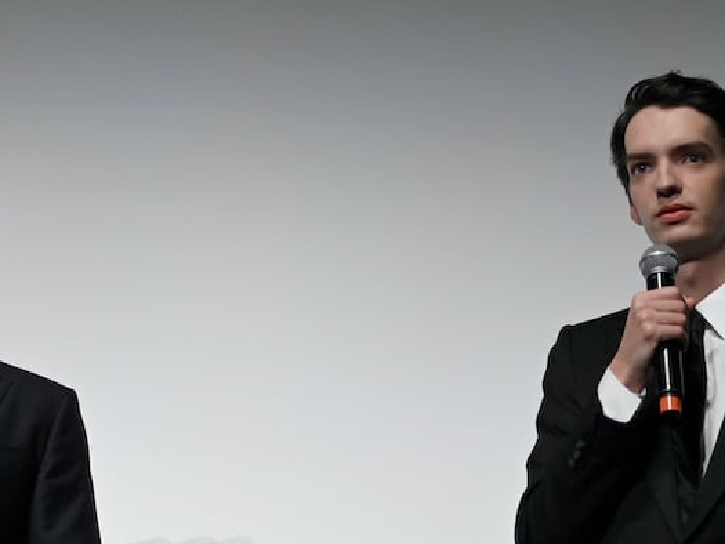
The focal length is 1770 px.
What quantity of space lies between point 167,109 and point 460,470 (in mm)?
953

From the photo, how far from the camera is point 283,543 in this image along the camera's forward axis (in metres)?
3.31

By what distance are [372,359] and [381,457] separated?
192mm

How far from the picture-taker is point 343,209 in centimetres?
348

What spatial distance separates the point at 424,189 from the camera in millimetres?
3463

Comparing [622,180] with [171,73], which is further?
[171,73]

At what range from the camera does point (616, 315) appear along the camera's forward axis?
2.42 meters

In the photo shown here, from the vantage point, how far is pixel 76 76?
3638mm

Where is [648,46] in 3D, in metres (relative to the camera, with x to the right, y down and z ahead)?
(0.55, -0.44, 3.47)

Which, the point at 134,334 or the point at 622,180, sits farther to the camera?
the point at 134,334

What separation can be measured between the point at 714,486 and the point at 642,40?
1507 mm

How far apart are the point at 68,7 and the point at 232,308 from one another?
0.75m

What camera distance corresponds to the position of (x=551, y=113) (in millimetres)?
3463

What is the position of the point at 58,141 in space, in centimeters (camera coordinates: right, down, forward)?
(-62, -27, 360)

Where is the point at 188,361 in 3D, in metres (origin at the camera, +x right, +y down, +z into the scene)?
(-0.34, 0.17, 3.45)

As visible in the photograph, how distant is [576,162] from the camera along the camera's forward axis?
3428mm

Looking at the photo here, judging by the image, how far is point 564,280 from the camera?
3369mm

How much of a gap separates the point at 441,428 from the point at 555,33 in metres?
0.81

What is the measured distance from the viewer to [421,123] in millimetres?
3500

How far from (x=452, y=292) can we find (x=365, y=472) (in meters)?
0.38
